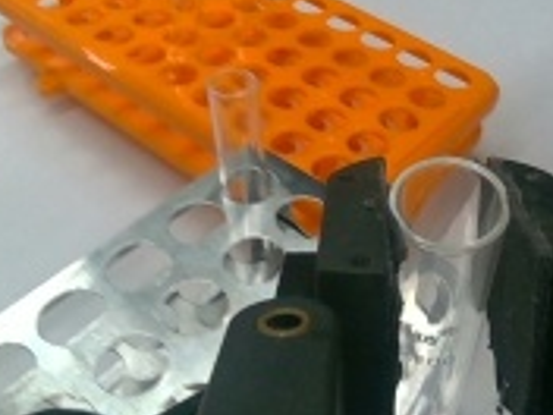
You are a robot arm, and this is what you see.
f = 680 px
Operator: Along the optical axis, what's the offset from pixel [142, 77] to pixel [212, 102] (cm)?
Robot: -10.6
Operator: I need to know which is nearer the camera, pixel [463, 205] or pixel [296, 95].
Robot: pixel [463, 205]
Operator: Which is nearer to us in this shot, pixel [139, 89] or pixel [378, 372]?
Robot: pixel [378, 372]
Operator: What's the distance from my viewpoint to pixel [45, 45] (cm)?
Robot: 37.4
